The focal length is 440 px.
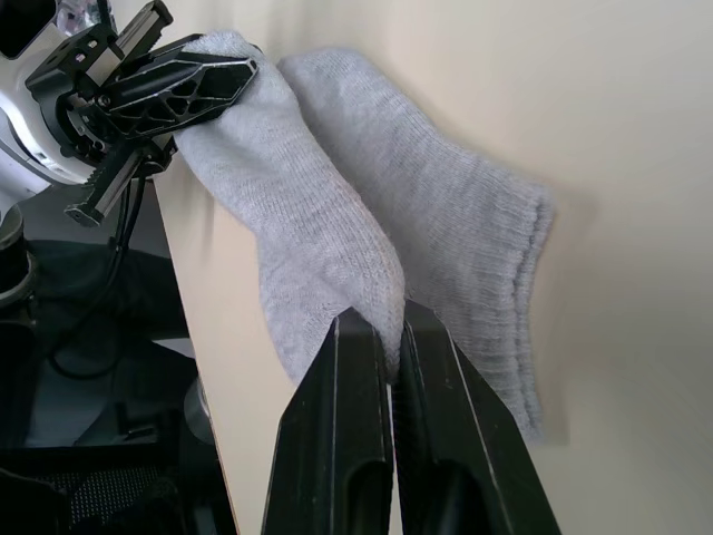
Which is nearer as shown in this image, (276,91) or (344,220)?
(344,220)

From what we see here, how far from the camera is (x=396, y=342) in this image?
7.7cm

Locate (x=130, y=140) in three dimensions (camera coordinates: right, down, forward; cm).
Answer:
(-10.4, -5.7, 20.0)

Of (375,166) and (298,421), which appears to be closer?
(298,421)

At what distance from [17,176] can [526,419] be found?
0.267 metres

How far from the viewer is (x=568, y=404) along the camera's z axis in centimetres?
11.0

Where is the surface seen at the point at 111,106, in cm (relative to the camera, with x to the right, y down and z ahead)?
(-10.5, -6.7, 18.4)

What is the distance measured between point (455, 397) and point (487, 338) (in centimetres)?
5.5

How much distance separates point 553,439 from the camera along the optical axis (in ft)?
0.365

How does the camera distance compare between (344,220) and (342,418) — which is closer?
(342,418)

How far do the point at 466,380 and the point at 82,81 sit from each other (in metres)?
0.197

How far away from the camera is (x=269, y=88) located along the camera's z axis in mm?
168

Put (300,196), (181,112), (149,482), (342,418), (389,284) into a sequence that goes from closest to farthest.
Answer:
(342,418), (389,284), (300,196), (181,112), (149,482)

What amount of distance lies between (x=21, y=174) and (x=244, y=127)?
14.6cm

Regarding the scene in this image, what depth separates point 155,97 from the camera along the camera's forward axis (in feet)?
0.586

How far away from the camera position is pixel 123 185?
20.0cm

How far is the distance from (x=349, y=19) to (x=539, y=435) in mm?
195

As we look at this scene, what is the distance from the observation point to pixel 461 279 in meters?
0.121

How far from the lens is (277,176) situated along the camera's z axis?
0.138m

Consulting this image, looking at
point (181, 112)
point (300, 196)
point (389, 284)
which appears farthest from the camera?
point (181, 112)

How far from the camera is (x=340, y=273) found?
0.095m

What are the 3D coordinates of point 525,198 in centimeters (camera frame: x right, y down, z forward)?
(4.4, -1.7, 11.4)
